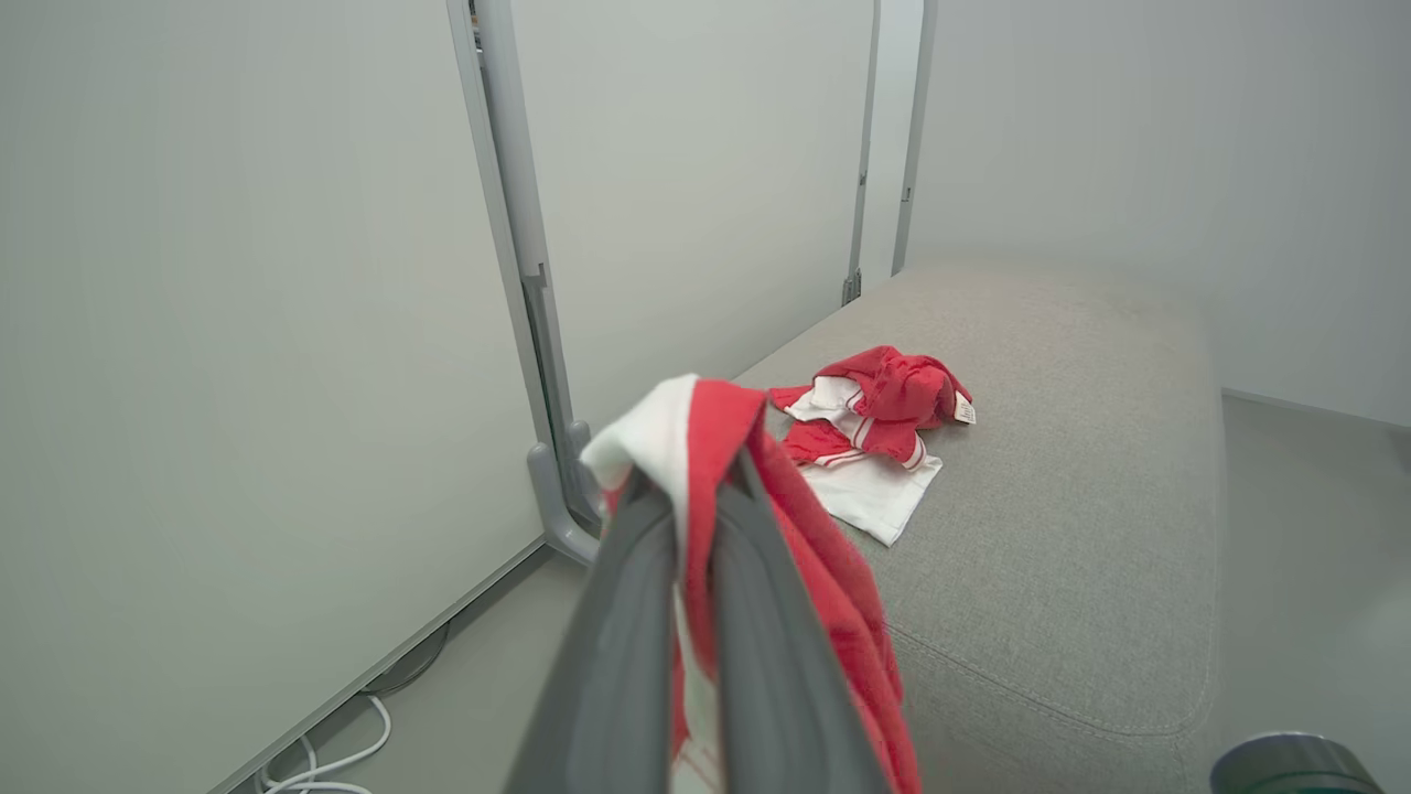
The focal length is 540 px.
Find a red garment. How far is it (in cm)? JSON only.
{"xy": [908, 398], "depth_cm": 47.7}
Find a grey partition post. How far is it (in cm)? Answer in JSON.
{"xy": [918, 111], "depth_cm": 134.2}
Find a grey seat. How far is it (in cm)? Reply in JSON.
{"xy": [1045, 571], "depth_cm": 41.0}
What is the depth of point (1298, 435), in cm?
111.5
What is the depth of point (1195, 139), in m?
1.066
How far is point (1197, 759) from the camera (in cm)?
32.0
